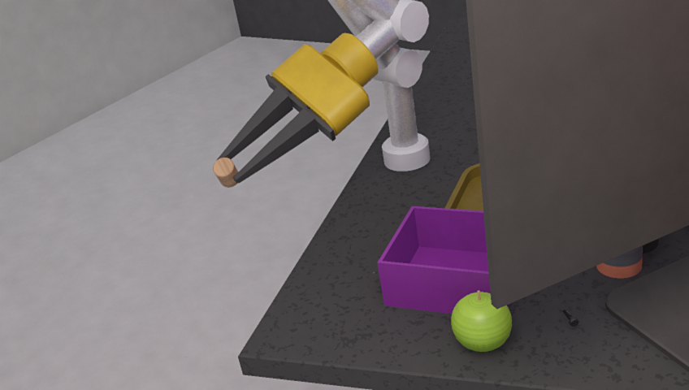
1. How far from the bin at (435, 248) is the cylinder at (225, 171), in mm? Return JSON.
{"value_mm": 271}
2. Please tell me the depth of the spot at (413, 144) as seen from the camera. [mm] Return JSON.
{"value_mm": 1166}
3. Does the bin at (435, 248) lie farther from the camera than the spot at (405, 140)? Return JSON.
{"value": false}
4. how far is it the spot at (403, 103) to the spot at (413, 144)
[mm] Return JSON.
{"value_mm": 67}
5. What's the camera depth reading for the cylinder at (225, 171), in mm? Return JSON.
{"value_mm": 968}
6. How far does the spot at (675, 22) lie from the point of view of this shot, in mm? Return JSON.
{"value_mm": 621}
